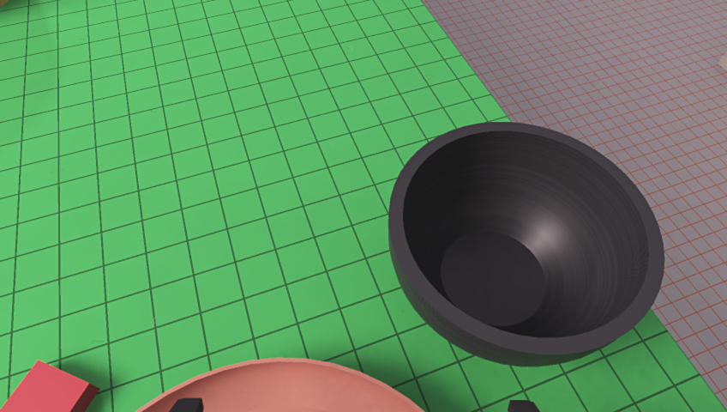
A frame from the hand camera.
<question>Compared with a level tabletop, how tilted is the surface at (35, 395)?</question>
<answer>0 degrees</answer>
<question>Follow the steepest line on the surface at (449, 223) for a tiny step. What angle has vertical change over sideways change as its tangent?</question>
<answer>44 degrees</answer>
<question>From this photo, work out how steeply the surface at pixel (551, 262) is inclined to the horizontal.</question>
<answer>42 degrees</answer>
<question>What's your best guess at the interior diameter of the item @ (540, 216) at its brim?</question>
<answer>2.9 inches</answer>
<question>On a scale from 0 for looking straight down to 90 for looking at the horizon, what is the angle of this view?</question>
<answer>34 degrees</answer>
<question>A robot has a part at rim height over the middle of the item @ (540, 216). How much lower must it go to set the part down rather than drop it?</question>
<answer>1.6 inches</answer>
